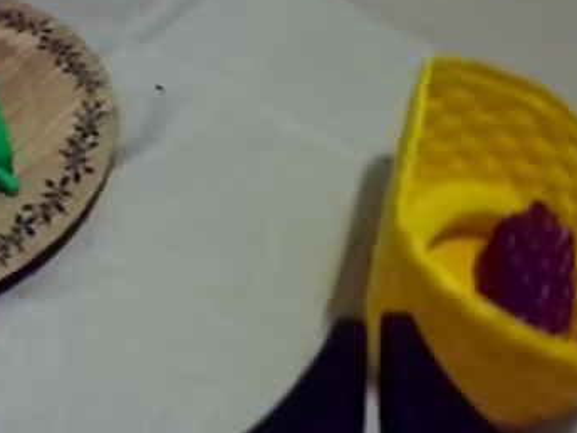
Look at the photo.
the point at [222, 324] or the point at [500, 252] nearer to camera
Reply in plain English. the point at [222, 324]
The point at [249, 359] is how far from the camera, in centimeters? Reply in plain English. Roughly 34.2 cm from the viewpoint.
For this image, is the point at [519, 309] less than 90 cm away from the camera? Yes
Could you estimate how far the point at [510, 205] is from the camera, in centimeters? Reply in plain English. 44.5 cm from the camera.
